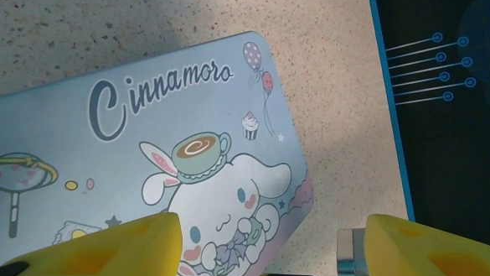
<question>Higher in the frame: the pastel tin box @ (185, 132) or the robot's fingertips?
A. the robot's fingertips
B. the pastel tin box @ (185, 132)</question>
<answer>B.</answer>
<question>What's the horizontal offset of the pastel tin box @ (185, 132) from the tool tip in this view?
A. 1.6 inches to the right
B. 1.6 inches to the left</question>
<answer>B.</answer>
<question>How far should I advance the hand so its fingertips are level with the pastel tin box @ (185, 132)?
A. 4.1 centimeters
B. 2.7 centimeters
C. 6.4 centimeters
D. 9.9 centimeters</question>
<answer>C.</answer>
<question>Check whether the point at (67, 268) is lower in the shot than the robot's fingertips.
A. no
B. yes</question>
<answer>B.</answer>
